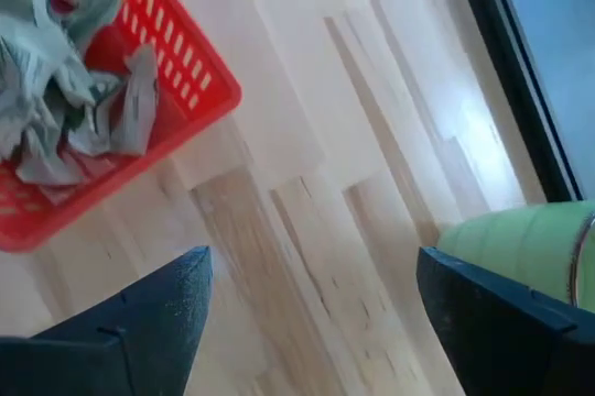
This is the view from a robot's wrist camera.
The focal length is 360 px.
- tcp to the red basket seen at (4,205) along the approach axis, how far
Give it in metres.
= 0.037
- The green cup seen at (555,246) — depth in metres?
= 0.175
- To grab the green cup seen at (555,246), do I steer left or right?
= right
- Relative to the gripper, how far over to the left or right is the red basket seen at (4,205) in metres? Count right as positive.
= -0.124
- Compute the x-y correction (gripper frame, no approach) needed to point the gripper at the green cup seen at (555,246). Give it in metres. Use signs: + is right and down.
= (0.123, 0.028)
